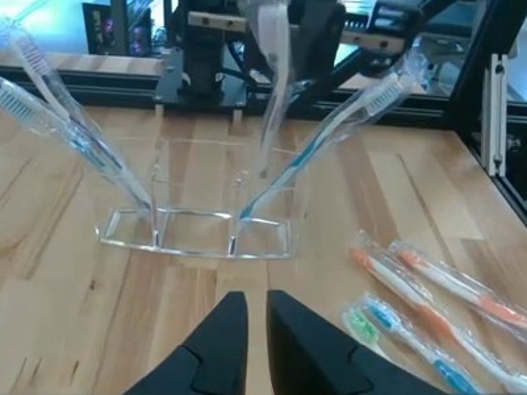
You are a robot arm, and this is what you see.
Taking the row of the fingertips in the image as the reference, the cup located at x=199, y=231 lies above it.
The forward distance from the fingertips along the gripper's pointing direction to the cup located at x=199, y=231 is 28.7 centimeters.
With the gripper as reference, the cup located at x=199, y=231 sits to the left.
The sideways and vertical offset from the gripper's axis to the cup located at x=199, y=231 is 3.2 centimeters to the left and 8.7 centimeters down.
